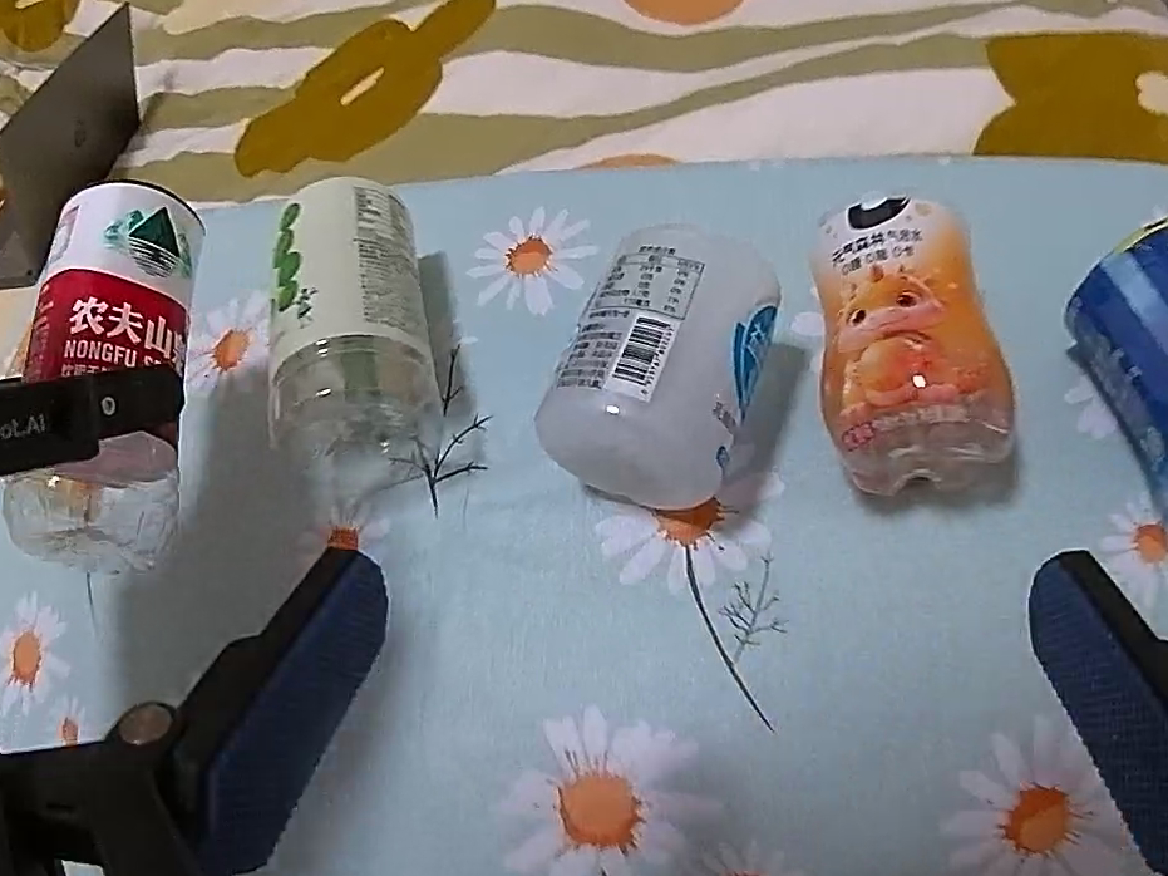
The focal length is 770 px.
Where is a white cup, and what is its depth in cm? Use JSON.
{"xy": [663, 367], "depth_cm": 22.0}
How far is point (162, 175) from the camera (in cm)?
69.8
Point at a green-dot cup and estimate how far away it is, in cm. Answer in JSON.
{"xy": [349, 290], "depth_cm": 24.9}
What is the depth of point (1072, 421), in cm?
25.9
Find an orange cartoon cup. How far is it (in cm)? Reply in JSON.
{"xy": [906, 350], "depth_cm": 21.5}
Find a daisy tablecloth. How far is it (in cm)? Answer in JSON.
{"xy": [824, 741], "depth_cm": 21.1}
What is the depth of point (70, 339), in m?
0.18
